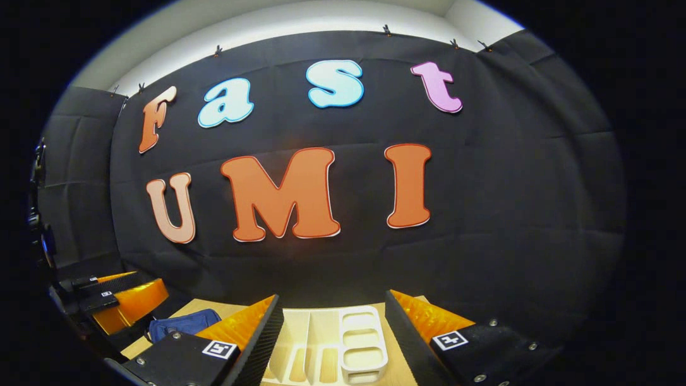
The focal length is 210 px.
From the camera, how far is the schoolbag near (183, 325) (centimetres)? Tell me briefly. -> Approximately 36.3 centimetres.
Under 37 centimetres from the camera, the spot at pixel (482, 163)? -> nope
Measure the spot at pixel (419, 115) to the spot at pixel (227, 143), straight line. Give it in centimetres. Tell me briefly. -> Around 64.6 centimetres, point to point.
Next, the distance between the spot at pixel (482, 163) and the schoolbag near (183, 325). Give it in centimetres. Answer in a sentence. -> It comes to 126.2 centimetres.
